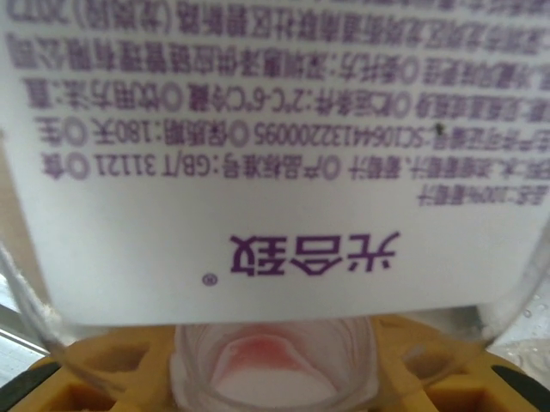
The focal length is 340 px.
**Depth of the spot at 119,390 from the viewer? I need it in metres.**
Approx. 0.060 m

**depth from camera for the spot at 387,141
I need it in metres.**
Approx. 0.055 m

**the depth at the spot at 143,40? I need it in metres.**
Approx. 0.048 m

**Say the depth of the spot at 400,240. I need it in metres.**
Approx. 0.061 m

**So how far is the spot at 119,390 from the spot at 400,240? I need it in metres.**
Approx. 0.057 m

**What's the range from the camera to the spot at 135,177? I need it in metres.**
Approx. 0.053 m

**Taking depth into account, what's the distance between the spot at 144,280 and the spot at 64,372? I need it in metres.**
Approx. 0.023 m

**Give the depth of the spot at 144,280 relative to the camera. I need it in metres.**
Approx. 0.060 m

